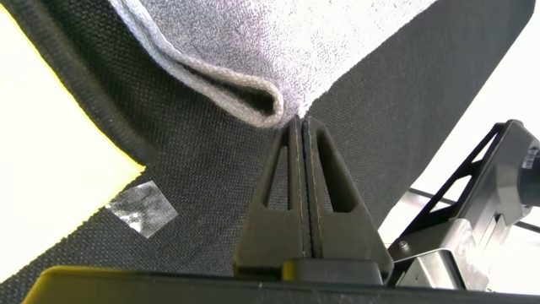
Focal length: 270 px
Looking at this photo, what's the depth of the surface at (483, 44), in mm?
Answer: 330
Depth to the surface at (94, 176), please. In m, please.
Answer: 0.094
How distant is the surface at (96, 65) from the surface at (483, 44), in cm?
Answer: 41.4
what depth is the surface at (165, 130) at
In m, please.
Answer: 0.120
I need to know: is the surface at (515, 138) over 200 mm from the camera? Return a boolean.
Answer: true
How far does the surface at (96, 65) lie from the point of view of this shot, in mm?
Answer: 98
